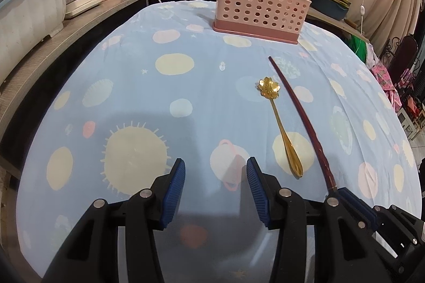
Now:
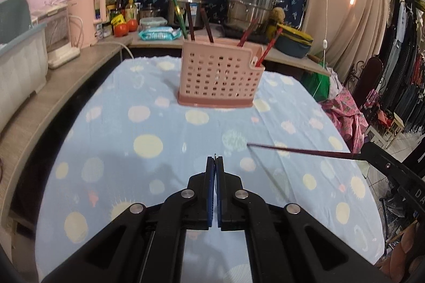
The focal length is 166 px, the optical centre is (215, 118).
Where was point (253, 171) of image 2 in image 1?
[311, 103]
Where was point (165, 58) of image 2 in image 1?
[197, 1]
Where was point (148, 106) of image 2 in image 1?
[179, 30]
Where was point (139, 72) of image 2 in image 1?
[168, 9]
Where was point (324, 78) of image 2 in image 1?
[361, 44]
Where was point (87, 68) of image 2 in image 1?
[110, 8]
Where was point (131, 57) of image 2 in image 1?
[158, 1]
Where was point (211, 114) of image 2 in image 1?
[253, 40]
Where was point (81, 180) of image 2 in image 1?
[81, 106]
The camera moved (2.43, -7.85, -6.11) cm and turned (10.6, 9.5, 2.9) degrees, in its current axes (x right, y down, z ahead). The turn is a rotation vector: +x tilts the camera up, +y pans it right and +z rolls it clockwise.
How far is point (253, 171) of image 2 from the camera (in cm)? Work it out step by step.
Match in image 1: (311, 103)
Lens distortion: too large to triangulate
Depth by eye ≈ 26.5 cm
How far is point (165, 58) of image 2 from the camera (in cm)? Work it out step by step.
Match in image 1: (197, 1)
Lens distortion: too large to triangulate
Depth by eye ≈ 54.1 cm
